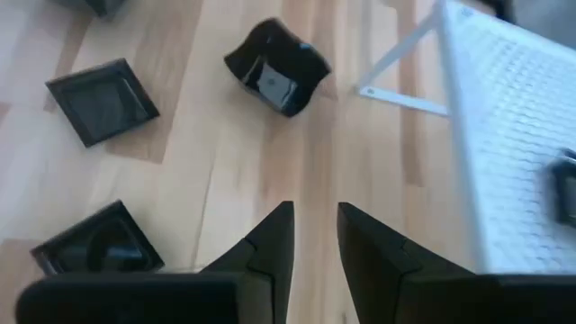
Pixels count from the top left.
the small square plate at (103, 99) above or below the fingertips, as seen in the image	above
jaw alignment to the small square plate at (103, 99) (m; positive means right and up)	[-0.170, 0.020]
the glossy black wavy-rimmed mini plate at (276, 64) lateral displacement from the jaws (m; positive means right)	-0.023
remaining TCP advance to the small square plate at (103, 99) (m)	0.156
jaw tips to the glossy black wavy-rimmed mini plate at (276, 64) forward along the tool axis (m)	0.220
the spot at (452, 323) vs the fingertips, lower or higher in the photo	lower
